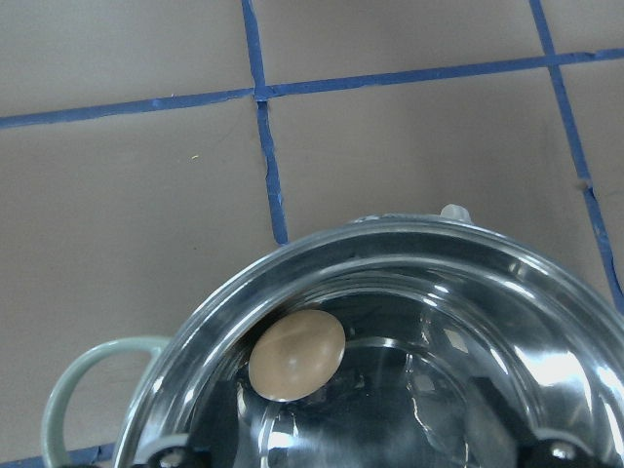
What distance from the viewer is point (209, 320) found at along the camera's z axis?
7.35 inches

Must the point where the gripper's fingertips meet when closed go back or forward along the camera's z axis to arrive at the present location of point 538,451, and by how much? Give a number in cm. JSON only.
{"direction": "back", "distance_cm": 5.2}

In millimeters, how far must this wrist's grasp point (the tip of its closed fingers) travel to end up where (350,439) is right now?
125

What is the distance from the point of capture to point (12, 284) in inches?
12.07

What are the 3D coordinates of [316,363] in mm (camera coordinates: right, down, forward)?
(1, 68, 240)

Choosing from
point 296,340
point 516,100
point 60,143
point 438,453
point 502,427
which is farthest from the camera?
point 516,100

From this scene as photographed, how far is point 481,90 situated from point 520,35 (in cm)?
6.3

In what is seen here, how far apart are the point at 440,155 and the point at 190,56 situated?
207mm

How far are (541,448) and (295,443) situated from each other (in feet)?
0.60

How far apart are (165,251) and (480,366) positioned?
0.22 meters

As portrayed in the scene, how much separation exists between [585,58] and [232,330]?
0.37 meters

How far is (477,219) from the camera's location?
34.1cm

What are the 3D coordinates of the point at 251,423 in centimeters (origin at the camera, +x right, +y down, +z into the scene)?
(-3.7, 10.8, 26.1)

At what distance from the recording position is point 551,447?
109 mm

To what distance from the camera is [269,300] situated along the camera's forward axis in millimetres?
199

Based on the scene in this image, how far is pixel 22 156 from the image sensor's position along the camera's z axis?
1.062 feet

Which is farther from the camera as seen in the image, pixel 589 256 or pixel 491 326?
pixel 589 256

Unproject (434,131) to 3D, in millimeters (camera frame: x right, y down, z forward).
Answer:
(93, -81, 352)

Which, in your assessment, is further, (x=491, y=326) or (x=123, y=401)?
(x=123, y=401)

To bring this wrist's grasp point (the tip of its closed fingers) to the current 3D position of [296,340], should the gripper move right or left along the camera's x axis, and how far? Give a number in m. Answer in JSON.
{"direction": "left", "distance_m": 0.022}

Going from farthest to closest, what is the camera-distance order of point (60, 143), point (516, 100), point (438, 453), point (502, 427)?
point (516, 100)
point (60, 143)
point (438, 453)
point (502, 427)

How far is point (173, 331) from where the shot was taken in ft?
1.01

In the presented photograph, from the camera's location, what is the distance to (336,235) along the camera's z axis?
7.63 inches

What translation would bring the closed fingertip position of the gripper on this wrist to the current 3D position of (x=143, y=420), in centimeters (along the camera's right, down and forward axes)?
(-7.9, 1.4, 1.5)

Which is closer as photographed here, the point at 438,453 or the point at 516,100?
the point at 438,453

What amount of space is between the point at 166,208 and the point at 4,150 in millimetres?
123

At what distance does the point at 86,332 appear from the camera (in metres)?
0.30
